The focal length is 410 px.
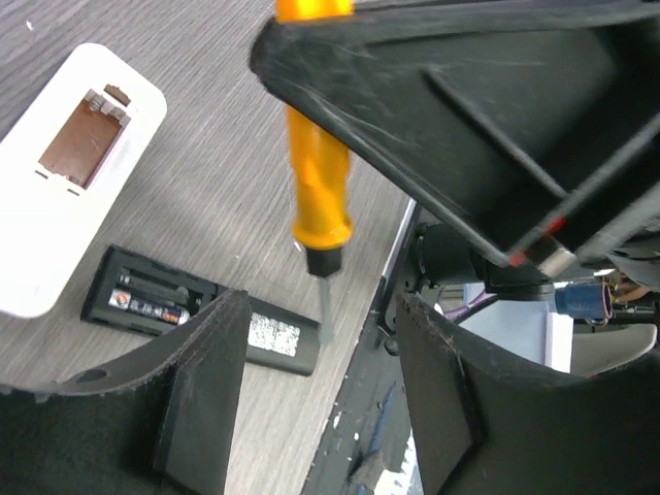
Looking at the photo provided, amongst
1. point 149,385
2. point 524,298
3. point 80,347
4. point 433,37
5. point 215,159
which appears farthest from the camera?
point 524,298

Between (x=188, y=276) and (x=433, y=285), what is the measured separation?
10.11 inches

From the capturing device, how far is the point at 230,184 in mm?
265

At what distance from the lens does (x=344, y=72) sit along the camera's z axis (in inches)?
3.41

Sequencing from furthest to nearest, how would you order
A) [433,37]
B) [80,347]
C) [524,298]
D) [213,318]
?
[524,298], [80,347], [213,318], [433,37]

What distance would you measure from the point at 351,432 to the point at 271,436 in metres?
0.081

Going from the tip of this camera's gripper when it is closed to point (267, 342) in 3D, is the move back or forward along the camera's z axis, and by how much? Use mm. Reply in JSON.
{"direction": "forward", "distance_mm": 105}

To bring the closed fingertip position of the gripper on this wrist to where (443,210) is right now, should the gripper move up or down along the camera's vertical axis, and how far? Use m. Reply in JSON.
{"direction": "up", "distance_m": 0.028}

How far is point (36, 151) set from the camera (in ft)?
0.564

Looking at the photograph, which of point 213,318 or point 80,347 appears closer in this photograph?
point 213,318

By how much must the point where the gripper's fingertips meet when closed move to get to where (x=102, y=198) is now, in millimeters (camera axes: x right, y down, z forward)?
(-105, -43, 42)

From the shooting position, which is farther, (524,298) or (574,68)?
(524,298)

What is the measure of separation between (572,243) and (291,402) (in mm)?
224

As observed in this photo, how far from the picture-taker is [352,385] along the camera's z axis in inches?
12.96

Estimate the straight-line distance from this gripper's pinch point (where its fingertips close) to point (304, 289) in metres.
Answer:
0.156

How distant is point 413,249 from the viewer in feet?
1.300

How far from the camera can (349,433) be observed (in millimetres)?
320

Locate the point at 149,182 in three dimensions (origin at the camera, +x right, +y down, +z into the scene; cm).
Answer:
(-10.2, -3.8, 22.6)

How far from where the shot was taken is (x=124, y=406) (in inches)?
2.19

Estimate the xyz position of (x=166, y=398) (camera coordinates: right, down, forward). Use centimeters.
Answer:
(-2.9, 2.6, 7.0)

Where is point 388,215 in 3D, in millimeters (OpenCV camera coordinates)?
(56, -34, 393)

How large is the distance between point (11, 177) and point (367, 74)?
0.518 feet

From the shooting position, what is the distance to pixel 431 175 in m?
0.106

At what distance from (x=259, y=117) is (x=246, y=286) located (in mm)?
121

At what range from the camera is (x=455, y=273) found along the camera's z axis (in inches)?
14.94

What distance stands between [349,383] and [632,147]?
27.3cm

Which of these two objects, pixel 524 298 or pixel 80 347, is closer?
pixel 80 347
